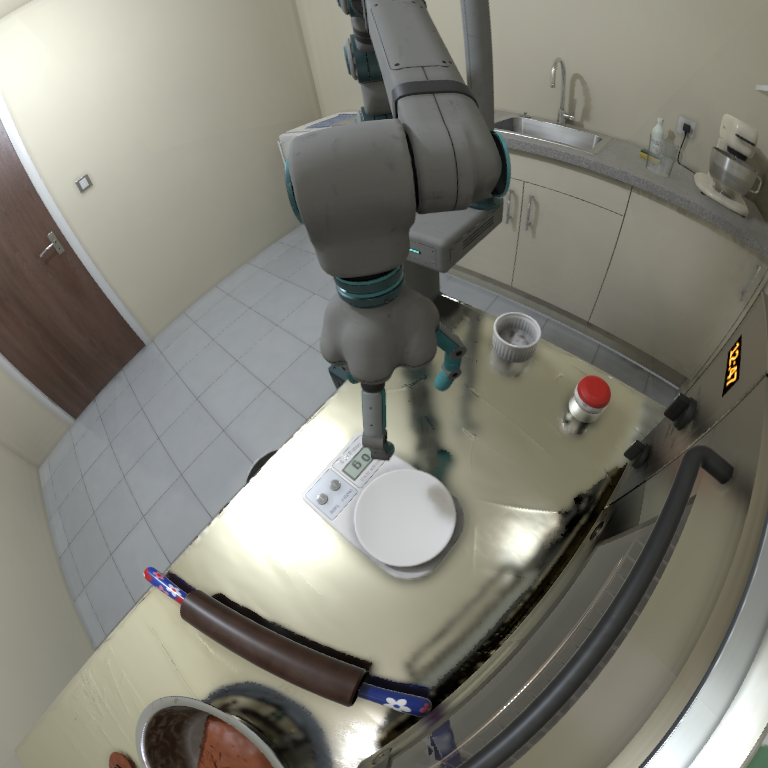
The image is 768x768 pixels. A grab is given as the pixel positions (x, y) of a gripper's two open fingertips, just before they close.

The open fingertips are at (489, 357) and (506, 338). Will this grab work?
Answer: Yes

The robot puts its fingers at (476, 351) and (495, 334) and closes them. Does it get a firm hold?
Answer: No

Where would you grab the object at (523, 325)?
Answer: [[488, 346], [536, 358]]

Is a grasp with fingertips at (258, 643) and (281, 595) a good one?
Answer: No

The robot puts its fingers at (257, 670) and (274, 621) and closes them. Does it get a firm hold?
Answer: Yes

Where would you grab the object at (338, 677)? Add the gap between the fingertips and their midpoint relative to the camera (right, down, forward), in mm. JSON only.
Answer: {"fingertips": [[258, 669], [275, 624]], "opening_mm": 76, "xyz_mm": [-159, 357, 348]}

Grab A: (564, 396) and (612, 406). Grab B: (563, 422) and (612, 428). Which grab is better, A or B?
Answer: A

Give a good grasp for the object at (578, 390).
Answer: [[570, 386], [608, 413]]

